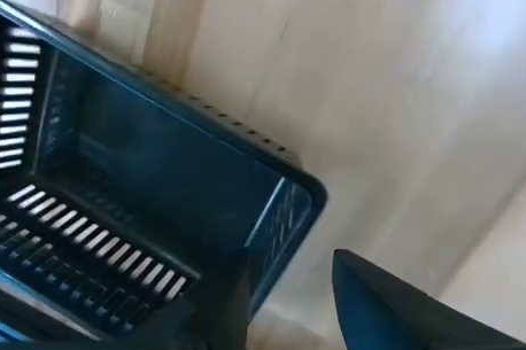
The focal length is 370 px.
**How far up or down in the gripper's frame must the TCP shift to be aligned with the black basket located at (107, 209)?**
The gripper should go 21 millimetres down.

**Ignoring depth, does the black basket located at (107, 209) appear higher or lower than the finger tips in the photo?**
The black basket located at (107, 209) is higher in the photo.

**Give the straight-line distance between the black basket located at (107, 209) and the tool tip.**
Something like 137 millimetres.

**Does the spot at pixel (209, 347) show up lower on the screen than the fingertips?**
Yes.

